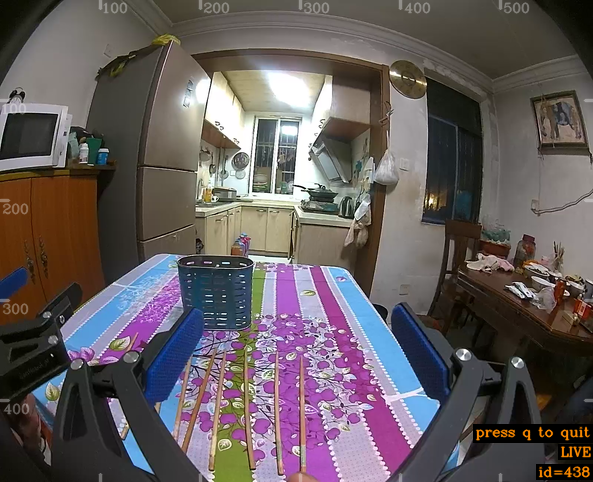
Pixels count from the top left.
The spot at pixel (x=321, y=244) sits 1.91 m from the camera.
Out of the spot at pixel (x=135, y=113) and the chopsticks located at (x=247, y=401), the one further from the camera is the spot at pixel (x=135, y=113).
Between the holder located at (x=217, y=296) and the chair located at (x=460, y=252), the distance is 2.01 m.
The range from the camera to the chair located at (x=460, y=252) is 1.64 m.
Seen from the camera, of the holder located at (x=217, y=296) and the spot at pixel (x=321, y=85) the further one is the spot at pixel (x=321, y=85).
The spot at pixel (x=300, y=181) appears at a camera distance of 3.71 m.
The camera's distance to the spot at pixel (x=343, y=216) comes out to 2.19 m.
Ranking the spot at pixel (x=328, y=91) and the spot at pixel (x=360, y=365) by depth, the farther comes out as the spot at pixel (x=328, y=91).
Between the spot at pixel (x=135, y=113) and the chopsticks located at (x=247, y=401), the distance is 1.24 m.
